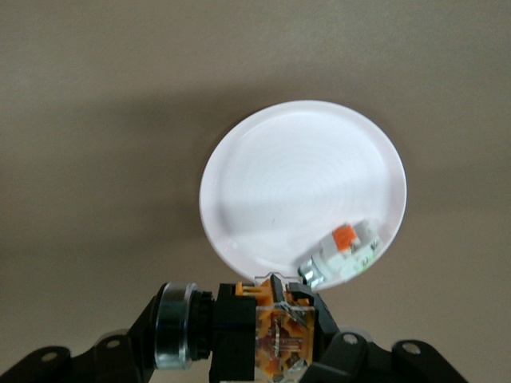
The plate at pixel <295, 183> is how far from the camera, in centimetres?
28.8 cm

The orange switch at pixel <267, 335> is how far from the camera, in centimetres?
12.5 cm

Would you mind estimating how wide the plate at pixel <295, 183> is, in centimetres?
18.6 cm

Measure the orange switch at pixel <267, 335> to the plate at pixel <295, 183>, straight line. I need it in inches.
7.0 in

